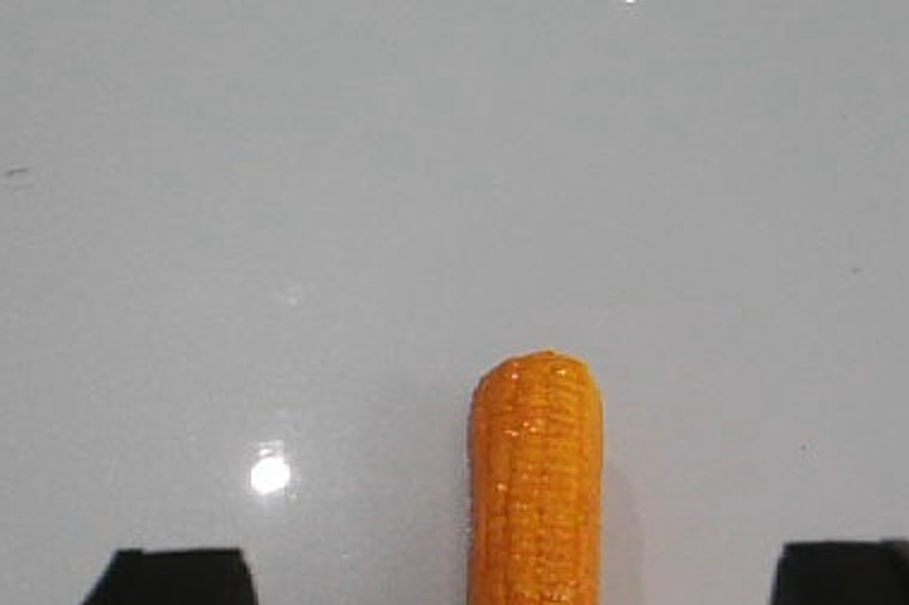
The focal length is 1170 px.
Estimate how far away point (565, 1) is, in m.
0.56
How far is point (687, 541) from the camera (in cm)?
38.6
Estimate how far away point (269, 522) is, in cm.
39.8
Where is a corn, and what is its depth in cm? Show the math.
Position in the image: (537, 417)
Edges: (470, 574), (597, 575)
Size in pixels = √((597 − 470)² + (575 − 574)²) = 127 px
Real size ≈ 3.7 cm
Depth = focal length × real size ÷ size in pixels = 1170 × 3.7 ÷ 127 = 34.1 cm
